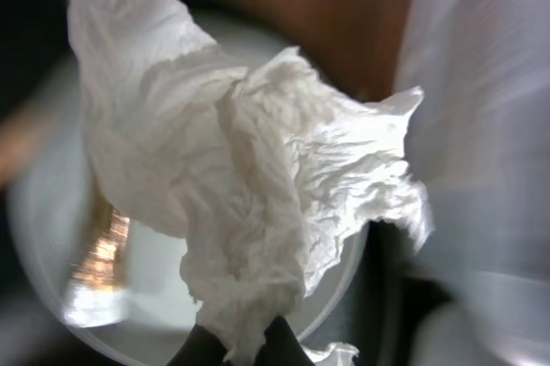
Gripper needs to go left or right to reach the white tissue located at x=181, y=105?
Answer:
left
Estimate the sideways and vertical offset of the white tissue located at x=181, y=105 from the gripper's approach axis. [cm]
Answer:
left by 2.4 centimetres / up by 4.4 centimetres
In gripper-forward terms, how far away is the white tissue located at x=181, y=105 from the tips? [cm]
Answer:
6.1 centimetres
